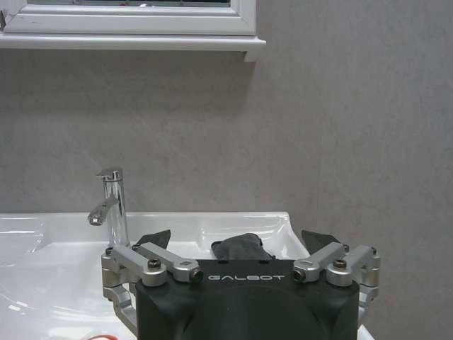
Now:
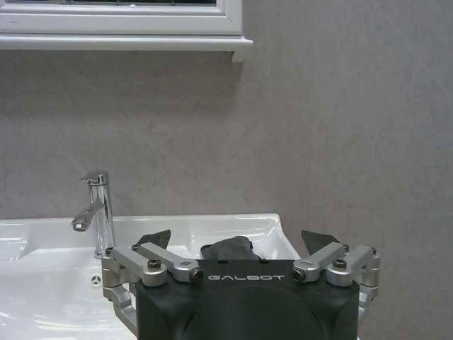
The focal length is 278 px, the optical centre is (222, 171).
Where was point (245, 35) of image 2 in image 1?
[258, 35]
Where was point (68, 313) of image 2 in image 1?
[83, 304]
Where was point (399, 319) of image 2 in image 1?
[407, 318]
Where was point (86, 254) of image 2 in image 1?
[100, 248]
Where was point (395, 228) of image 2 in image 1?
[404, 228]
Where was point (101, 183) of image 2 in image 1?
[115, 179]
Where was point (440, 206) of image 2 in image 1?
[450, 207]
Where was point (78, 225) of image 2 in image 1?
[95, 219]
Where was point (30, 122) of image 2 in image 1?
[47, 119]
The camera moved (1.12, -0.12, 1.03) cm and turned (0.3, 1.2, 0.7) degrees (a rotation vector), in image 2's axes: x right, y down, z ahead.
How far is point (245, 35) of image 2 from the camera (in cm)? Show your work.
Same point in image 1: (258, 35)
Lens distortion: small
Corrected for the turn = (258, 35) rotated by (-0.3, -1.2, -0.7) degrees = (250, 37)
Disparity in x = 250 - 245 = 5 px, too small to triangulate
Depth: about 57.9 cm
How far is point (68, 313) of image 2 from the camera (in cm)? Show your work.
Same point in image 1: (83, 304)
Lens distortion: small
Corrected for the turn = (83, 304) rotated by (-0.3, -1.2, -0.7) degrees = (77, 309)
Disparity in x = 77 - 68 = 9 px, too small to triangulate
Depth: about 48.6 cm
